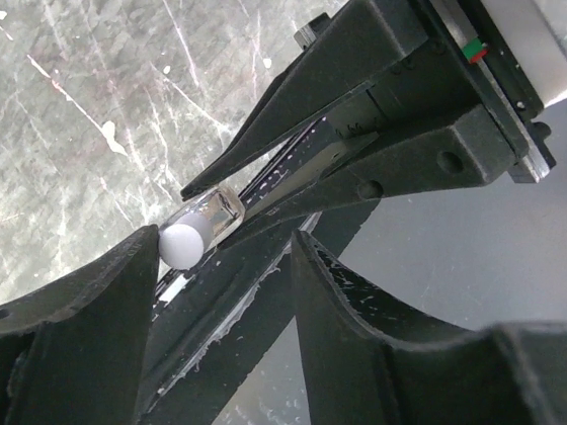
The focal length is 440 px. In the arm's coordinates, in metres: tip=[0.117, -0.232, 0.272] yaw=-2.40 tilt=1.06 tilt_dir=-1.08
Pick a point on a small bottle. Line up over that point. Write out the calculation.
Small bottle: pixel (205, 222)
Spot straight below the gripper: (217, 236)
Gap right in the picture ≈ -0.004 m
Gap up in the picture ≈ 0.005 m
Picture right, in the arm's axes = (cos(yaw), sin(yaw)) = (cos(-2.40), sin(-2.40)) = (-0.737, -0.675)
Picture up, in the arm's axes = (-sin(yaw), cos(yaw)) = (0.675, -0.737)
Move = gap right * picture right + gap up * picture up = -0.004 * (-0.737, -0.675) + 0.005 * (0.675, -0.737) = (0.006, -0.001) m
New position = tip + move = (0.117, -0.232) + (0.006, -0.001) = (0.123, -0.233) m
Distance to move = sqrt(0.006^2 + (-0.001)^2) = 0.006 m
Already lined up (within 0.02 m)? 0.006 < 0.02, so yes
